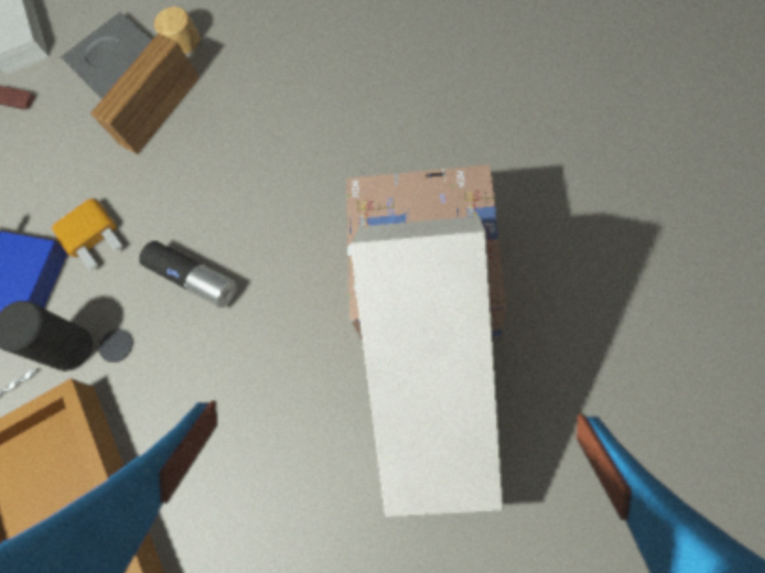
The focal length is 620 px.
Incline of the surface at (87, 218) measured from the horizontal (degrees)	1
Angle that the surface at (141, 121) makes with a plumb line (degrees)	0
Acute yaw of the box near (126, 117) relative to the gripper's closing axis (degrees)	61
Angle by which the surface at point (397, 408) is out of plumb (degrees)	52
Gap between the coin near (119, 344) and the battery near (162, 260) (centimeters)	4.5
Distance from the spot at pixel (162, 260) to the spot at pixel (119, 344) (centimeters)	6.6
